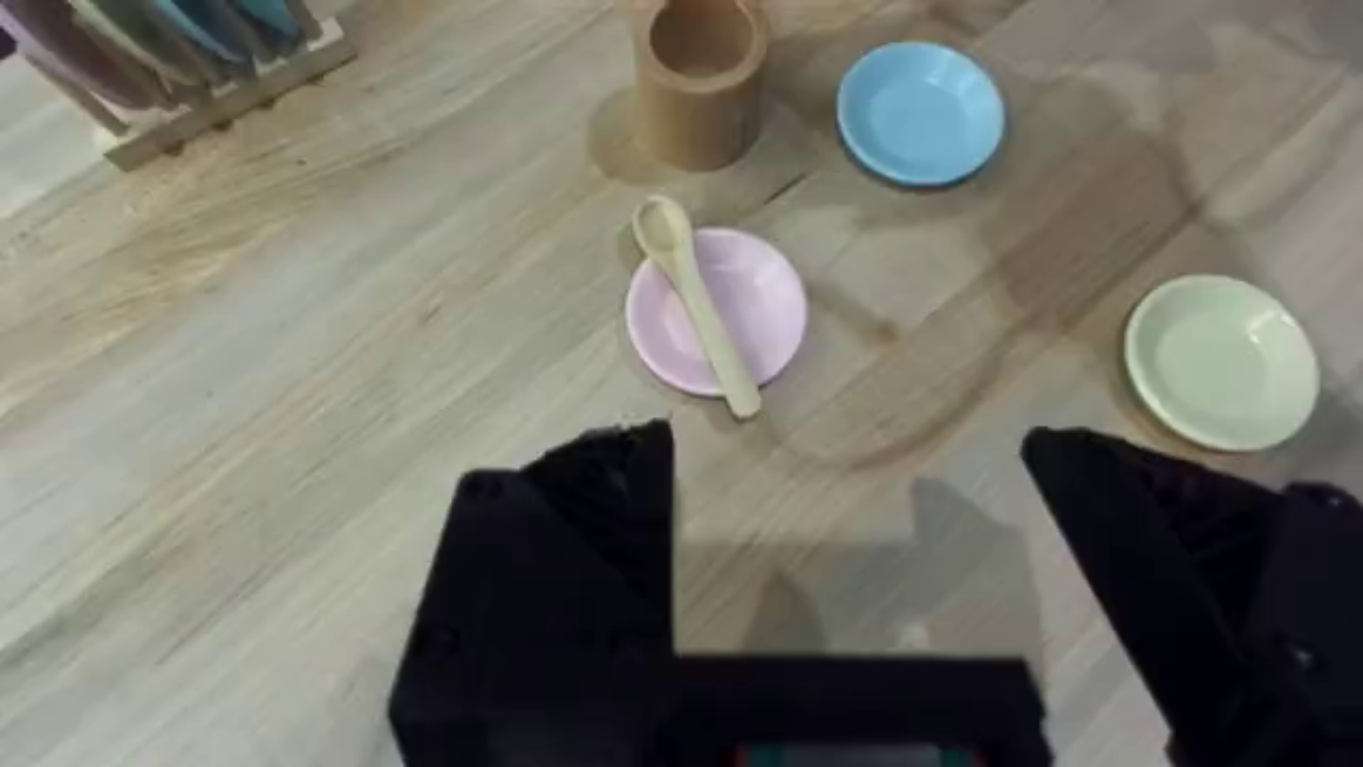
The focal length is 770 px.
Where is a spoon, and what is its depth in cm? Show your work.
Location: (697, 303)
Edges: (647, 199), (755, 415)
Size in the image = √((755 - 647)² + (415 - 199)²) = 241 px
True size ≈ 11.1 cm
Depth = focal length · true size / size in the image = 770 · 11.1 / 241 = 35.5 cm
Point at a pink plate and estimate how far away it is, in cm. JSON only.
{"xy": [750, 301], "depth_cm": 34.7}
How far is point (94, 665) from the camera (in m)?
0.310
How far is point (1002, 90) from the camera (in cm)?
38.6
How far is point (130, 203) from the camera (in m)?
0.373
